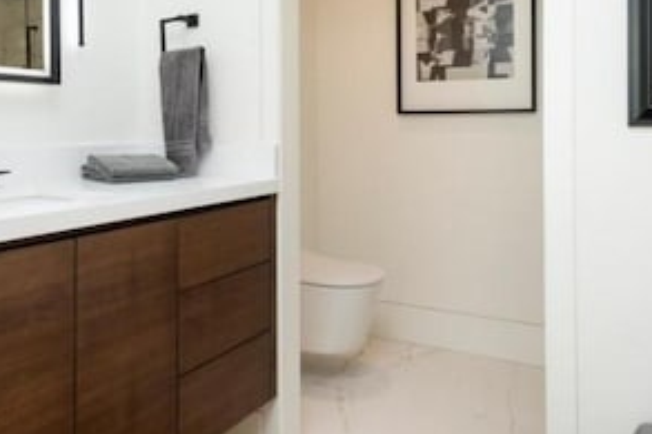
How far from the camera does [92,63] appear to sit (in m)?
1.96

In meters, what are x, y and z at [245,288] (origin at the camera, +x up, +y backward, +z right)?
(-0.20, -1.85, -0.24)

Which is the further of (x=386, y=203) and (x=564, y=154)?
(x=386, y=203)

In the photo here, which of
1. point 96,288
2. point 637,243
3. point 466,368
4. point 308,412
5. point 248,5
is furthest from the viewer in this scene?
point 466,368

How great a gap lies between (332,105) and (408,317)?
1162 millimetres

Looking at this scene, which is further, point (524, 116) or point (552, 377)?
point (524, 116)

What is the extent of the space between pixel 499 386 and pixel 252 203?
1.52 m

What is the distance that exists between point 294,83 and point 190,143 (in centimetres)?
40

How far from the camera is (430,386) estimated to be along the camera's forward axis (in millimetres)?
2777

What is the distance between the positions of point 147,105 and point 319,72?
1401mm

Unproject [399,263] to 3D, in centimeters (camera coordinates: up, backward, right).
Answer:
(-22, -326, 36)

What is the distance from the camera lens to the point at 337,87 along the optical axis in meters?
3.31

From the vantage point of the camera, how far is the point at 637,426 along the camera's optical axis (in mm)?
1621

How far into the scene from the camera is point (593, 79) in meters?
1.56

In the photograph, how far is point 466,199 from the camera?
3.07m

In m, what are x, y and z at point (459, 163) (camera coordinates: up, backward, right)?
(0.28, -3.05, 0.63)

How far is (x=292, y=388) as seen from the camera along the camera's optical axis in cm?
214

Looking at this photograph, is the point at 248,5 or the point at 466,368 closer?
the point at 248,5

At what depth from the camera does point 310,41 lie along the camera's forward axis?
3326 millimetres

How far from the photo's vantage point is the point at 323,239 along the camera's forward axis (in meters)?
3.45

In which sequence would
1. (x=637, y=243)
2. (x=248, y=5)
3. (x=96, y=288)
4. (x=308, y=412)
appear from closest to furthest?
(x=96, y=288), (x=637, y=243), (x=248, y=5), (x=308, y=412)

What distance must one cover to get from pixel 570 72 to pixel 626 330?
64cm

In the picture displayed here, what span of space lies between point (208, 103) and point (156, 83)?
9.6 inches
